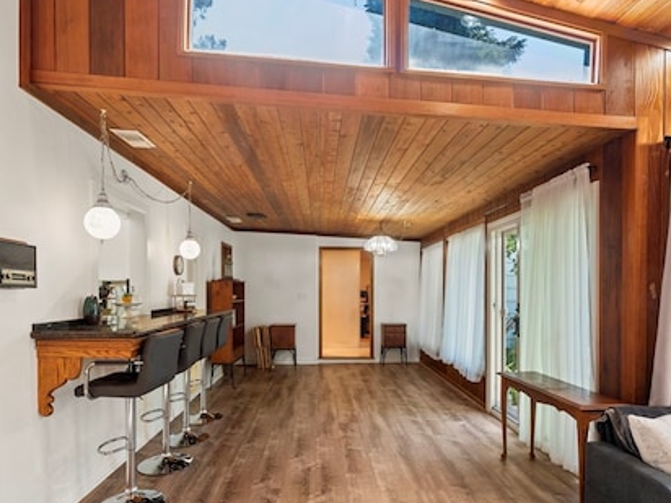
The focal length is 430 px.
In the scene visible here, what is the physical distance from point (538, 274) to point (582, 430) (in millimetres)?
1528

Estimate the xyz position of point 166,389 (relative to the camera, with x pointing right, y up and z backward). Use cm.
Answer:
(-131, -108, -331)

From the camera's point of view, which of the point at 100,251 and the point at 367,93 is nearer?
the point at 367,93

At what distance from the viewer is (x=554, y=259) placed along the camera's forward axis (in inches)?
135

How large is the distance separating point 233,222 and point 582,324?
5.10 metres

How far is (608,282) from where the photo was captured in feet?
9.52

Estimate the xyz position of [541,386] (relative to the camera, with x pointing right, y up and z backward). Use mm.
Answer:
(1493, -982, -3033)

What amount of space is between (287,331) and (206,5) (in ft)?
18.6

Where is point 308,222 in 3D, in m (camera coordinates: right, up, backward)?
(-0.41, 0.44, -6.67)

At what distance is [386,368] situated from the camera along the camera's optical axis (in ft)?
23.9

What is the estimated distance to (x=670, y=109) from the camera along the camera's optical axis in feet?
9.01

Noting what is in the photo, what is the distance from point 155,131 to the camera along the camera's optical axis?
2.87m

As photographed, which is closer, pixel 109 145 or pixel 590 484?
pixel 590 484

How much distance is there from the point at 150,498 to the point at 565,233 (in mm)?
3475

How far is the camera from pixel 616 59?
2.74 meters

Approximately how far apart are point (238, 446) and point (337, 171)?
2.56m

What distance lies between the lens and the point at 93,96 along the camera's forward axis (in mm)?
2410

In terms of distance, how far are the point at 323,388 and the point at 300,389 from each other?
327 millimetres

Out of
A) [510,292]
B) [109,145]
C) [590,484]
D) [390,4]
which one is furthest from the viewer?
[510,292]

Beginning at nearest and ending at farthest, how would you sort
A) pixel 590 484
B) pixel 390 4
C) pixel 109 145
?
1. pixel 590 484
2. pixel 390 4
3. pixel 109 145

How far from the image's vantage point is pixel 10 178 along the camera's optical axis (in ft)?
7.25

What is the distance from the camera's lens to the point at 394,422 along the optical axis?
4.40 meters
